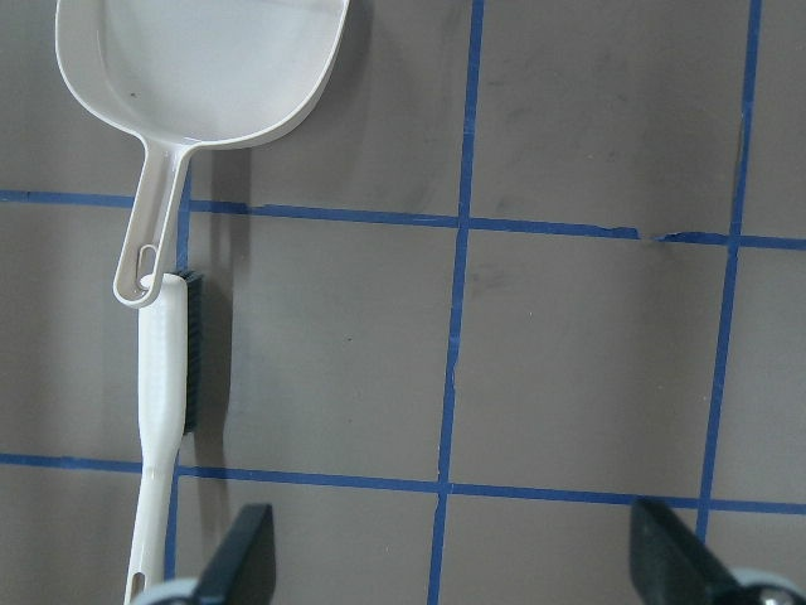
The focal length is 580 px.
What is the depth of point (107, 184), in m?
0.507
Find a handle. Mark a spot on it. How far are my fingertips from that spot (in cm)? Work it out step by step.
Where the fingertips would meet: pixel (449, 517), depth ≈ 16.0 cm
Handle: pixel (153, 221), depth ≈ 43.4 cm
Ahead = object depth − fingertip depth = 43.4 − 16.0 = 27.4 cm
Right of the fingertips ≈ -20.3 cm
Down from the fingertips ≈ -11.8 cm
Distance = √(ahead² + right² + down²) = √(27.4² + (-20.3)² + (-11.8)²) = 36.1 cm
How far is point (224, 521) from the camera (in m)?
0.530
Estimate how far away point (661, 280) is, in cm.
50.9
